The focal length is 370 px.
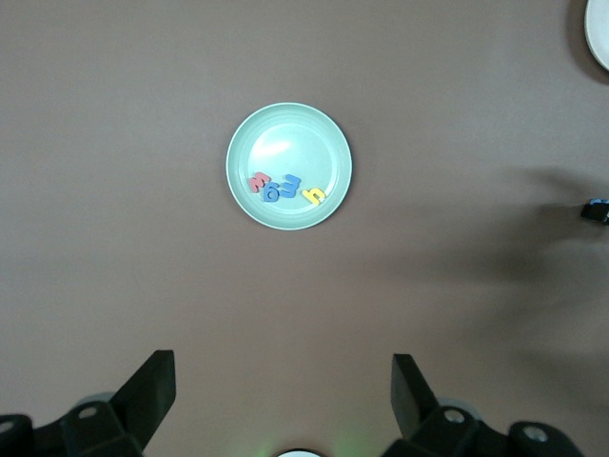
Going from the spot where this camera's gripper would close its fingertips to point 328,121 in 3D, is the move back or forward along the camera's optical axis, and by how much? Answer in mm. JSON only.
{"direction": "forward", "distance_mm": 405}

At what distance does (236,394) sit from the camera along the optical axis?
69.2 centimetres

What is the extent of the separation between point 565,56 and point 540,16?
7.2 cm

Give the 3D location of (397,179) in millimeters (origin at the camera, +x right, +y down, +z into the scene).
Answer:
(148, -88, 607)

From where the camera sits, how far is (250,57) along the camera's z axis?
57.7 cm

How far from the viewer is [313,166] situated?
602mm

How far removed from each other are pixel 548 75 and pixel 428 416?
64.6 centimetres

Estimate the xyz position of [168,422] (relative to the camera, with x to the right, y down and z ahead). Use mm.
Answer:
(-268, 366, 707)

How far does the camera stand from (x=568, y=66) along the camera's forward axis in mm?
567

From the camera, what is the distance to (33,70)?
58.9 centimetres

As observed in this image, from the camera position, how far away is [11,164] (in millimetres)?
619

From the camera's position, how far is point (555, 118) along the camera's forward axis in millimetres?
582

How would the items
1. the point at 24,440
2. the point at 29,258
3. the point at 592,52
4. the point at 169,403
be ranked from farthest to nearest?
the point at 29,258
the point at 592,52
the point at 169,403
the point at 24,440

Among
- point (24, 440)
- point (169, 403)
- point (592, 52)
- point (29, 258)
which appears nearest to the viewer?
point (24, 440)

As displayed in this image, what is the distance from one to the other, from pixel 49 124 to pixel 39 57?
0.335 feet

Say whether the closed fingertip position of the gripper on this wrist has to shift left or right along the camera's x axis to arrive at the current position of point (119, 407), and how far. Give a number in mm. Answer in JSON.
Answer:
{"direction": "left", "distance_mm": 48}

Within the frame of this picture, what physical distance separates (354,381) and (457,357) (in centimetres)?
19.1

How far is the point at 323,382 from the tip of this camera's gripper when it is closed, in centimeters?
56.2

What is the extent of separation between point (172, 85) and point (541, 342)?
0.773 m

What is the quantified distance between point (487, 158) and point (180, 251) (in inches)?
21.23

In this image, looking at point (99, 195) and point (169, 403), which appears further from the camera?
point (99, 195)

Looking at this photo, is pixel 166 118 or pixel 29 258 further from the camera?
pixel 29 258

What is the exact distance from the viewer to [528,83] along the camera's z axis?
0.573 meters

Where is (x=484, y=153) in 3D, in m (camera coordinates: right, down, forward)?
(0.288, -0.128, 0.596)

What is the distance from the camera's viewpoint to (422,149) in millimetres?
597

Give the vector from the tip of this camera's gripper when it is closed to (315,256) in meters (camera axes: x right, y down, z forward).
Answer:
(0.024, -0.021, 0.472)

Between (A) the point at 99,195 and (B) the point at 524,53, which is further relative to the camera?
(A) the point at 99,195
